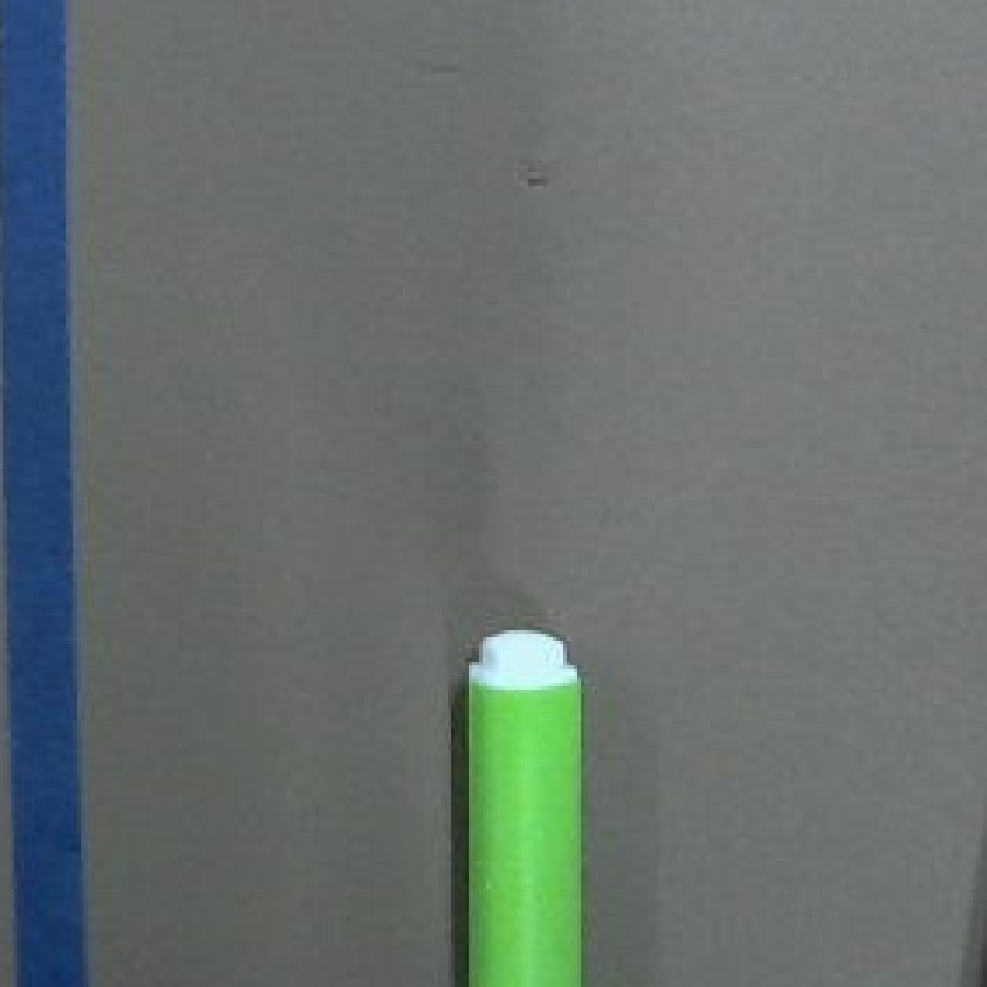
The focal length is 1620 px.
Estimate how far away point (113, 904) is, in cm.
23.1
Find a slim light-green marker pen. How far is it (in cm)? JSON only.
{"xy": [523, 887], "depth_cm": 22.1}
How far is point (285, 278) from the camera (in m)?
0.238
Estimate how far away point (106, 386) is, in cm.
23.7
